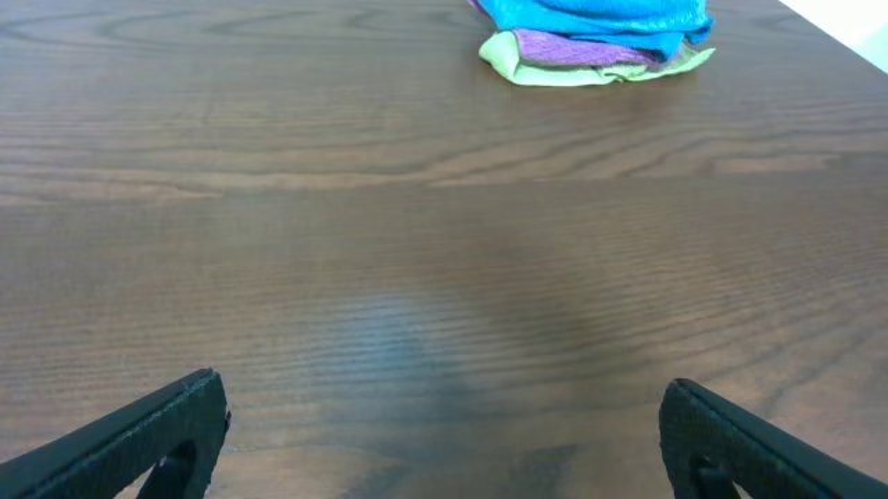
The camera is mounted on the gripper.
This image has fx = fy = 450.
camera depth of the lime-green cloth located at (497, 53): 16.2 in
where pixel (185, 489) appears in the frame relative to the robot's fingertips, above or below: below
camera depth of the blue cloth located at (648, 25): 15.3 in
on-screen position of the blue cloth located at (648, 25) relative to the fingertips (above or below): above
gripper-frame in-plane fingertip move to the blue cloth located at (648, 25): right 7.1 in, up 3.4 in
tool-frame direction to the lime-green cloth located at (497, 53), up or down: up
